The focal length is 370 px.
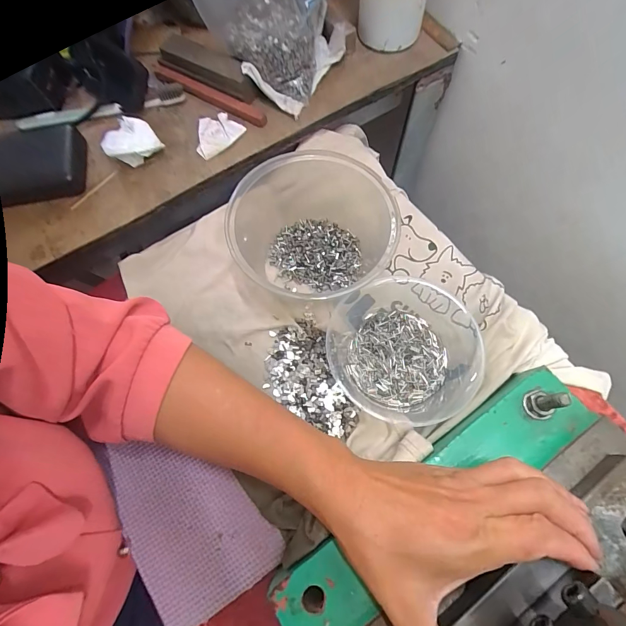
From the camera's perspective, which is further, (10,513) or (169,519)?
(169,519)

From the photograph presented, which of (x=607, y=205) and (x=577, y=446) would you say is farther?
(x=607, y=205)

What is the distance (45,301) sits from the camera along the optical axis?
0.229 meters

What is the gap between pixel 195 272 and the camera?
1.216ft

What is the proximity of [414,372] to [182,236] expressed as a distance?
273 millimetres

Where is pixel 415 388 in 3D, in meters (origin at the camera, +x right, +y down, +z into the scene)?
(0.088, 0.065, 0.316)

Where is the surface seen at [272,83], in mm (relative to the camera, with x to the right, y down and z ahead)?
(-43, -246, 394)

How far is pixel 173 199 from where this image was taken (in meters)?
0.375

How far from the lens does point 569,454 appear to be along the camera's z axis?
0.247 metres

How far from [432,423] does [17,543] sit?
284 millimetres

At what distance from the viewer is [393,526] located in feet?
0.646

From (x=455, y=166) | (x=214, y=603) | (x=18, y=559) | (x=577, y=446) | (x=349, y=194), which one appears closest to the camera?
(x=18, y=559)

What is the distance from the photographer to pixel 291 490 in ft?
0.723

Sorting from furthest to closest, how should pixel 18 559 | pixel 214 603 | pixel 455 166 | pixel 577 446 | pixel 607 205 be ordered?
pixel 455 166 → pixel 607 205 → pixel 214 603 → pixel 577 446 → pixel 18 559

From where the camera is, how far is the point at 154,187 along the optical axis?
1.231ft

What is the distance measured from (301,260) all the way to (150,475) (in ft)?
0.779

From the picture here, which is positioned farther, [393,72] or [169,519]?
[393,72]

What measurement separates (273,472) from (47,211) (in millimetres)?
350

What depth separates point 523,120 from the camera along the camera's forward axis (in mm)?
421

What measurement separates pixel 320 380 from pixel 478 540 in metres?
0.168

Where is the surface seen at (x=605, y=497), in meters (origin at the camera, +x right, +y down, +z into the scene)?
(0.176, 0.111, 0.221)

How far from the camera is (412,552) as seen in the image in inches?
7.45

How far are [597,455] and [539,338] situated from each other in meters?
0.114
